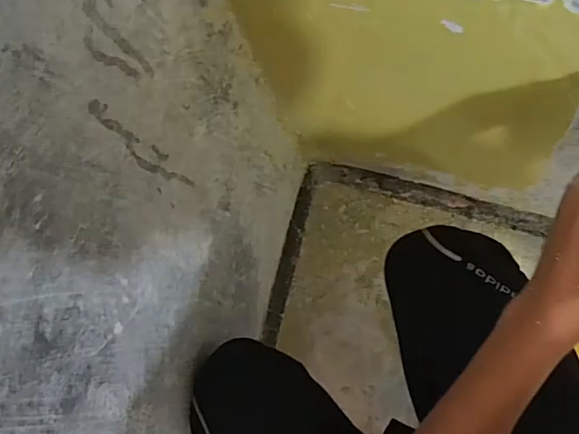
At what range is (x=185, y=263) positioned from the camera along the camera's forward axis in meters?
0.486

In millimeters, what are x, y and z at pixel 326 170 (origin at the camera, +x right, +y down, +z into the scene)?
(60, -75, 839)

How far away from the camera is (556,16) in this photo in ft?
0.934

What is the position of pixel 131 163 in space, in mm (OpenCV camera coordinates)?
(-121, -42, 370)

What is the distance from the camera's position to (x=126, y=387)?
0.407 m

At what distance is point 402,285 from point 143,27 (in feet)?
1.211

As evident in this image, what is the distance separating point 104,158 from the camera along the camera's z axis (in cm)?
33.7

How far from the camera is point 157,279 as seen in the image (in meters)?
0.440

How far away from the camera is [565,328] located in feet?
0.872

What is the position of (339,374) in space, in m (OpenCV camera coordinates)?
(0.076, 0.258, 0.809)

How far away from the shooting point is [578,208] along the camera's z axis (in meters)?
0.272

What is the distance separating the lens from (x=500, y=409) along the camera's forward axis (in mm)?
295

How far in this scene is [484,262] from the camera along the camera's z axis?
496 millimetres
